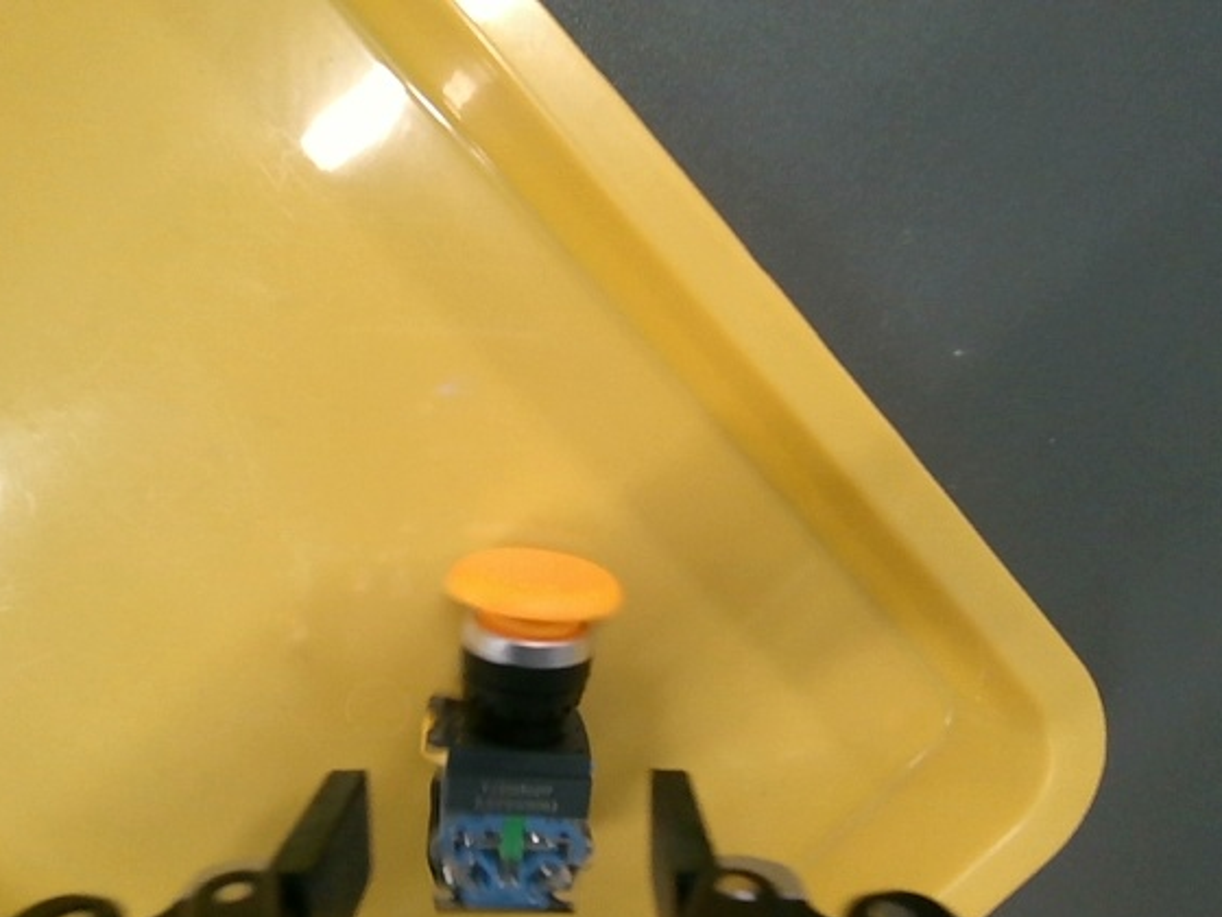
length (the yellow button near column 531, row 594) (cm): 4
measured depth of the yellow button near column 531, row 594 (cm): 18
